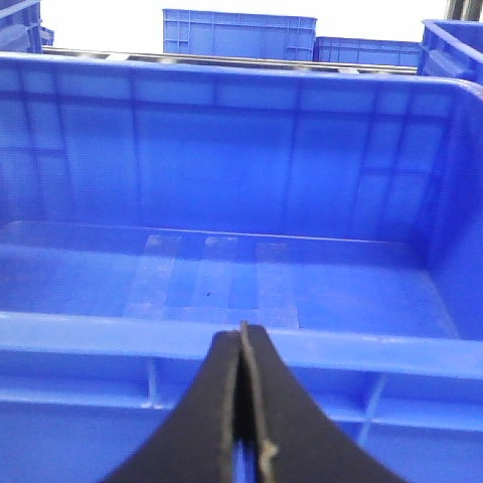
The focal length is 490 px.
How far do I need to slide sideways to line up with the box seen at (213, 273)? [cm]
1.7 to the left

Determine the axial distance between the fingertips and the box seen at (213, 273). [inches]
10.7

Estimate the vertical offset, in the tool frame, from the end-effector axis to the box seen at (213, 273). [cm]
10.5 down

